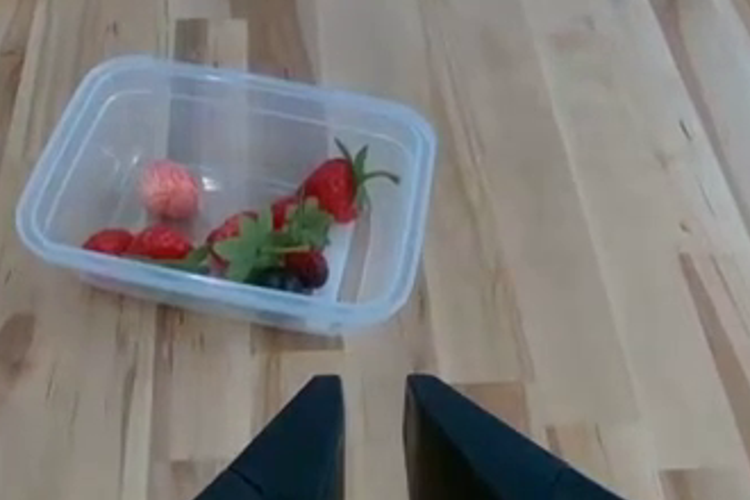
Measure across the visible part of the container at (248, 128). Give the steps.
Actual span ≈ 17.4 cm
Opposite edges: (42, 159), (424, 230)
Span in pixels = √((424 - 42)² + (230 - 159)²) = 389 px
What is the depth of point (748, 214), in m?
0.40
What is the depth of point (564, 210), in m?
0.39
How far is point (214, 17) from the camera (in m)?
0.46
